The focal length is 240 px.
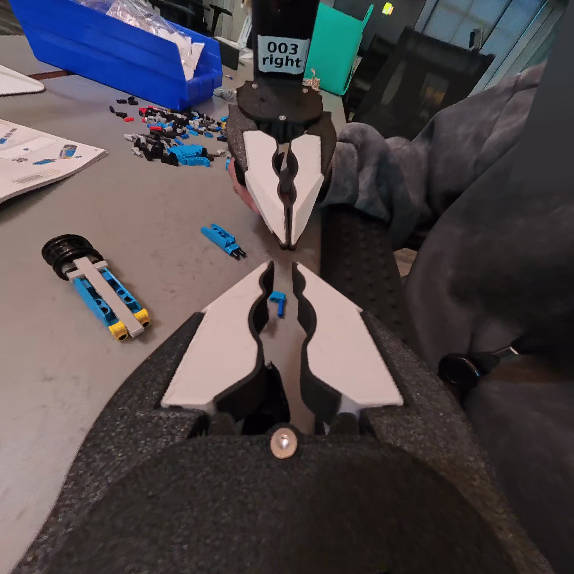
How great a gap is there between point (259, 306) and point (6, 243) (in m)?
0.238

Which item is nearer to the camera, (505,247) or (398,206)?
(505,247)

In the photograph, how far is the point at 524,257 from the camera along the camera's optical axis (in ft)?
0.738

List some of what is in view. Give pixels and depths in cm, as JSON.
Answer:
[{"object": "black wheel", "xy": [67, 252], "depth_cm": 17.2}, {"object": "booklet", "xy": [37, 155], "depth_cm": 26.9}, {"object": "blue bin", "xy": [124, 56], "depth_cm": 41.7}, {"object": "grey table", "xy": [161, 211], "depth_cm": 27.2}]

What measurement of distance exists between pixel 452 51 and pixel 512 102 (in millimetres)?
1210

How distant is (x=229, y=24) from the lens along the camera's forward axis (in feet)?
12.570

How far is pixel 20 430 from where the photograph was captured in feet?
0.419

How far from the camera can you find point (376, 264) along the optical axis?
290 mm

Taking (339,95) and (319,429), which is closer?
(319,429)

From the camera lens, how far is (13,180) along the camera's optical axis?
0.741 feet

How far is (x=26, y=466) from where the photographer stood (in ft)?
0.394

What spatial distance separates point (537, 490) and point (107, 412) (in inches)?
10.23

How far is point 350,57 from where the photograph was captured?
1112 millimetres

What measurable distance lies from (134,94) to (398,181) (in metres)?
0.514

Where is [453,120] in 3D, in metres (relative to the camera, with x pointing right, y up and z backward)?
(0.223, 0.222, -0.322)

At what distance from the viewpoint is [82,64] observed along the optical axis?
43.7 cm

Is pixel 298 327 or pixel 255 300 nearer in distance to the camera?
pixel 255 300

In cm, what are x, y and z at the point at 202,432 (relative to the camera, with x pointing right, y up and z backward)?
(-2.1, -3.6, -6.0)
